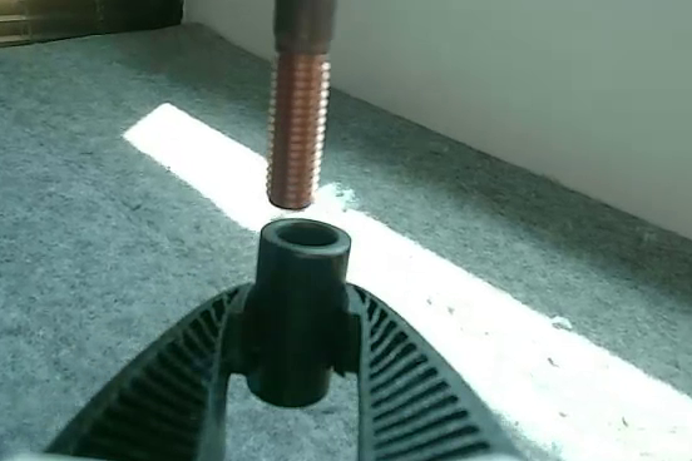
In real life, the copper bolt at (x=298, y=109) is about 2.8 cm long.
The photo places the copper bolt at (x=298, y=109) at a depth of 9.9 cm.
